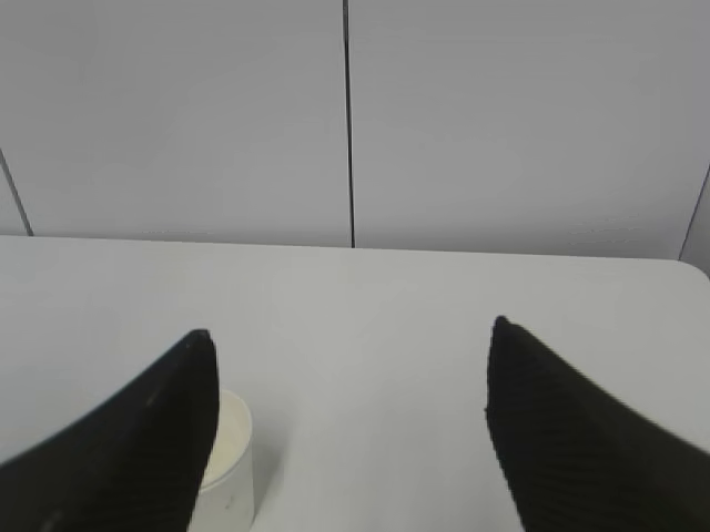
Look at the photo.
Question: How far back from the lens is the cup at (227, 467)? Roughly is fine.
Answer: approx. 30 cm

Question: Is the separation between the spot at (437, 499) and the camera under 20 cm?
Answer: no

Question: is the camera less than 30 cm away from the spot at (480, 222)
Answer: no

